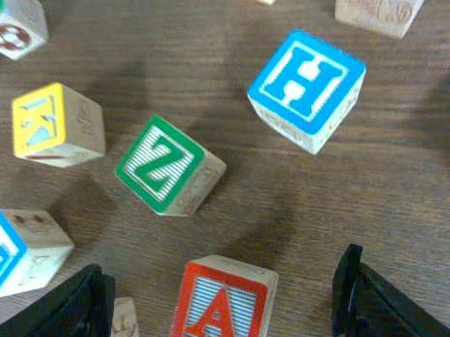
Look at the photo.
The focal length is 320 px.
Would the tool's pointing direction hit within 5 centimetres of the yellow block located at column 39, row 129?
No
Relative to where the hand is now, is the cube located at column 58, row 131 left or right?
Left
how far up or down should you move the gripper, in its own frame, to line up on the cube located at column 58, row 131, in cm?
2.6 centimetres up
In gripper-forward terms, how far away is the cube located at column 58, row 131 from the tips, in cm?
Approximately 6.7 centimetres
How much approach distance remains between the fingertips and the yellow block located at column 39, row 129, in cm?
Approximately 7.1 centimetres
